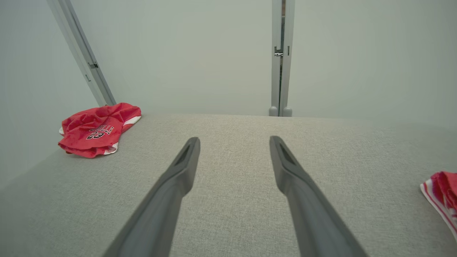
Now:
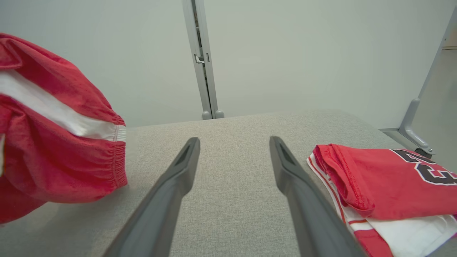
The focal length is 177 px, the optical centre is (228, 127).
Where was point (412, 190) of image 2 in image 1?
out of view
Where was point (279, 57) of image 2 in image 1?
[373, 56]
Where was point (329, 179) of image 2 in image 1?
[451, 214]
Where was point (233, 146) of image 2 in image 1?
[323, 151]
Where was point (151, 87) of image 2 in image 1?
[224, 76]
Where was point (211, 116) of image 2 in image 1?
[278, 112]
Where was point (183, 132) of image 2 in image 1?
[263, 126]
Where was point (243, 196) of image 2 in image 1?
[343, 211]
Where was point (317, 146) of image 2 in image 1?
[442, 174]
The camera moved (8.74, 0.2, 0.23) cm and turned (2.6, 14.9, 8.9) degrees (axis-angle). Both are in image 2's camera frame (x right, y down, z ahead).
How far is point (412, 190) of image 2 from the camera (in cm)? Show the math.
Match in image 1: out of view, so can't triangulate
Estimated depth ≈ 22.6 cm
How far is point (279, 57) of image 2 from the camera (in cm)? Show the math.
Match in image 1: (373, 56)
Lens distortion: too large to triangulate
Estimated depth ≈ 73.8 cm
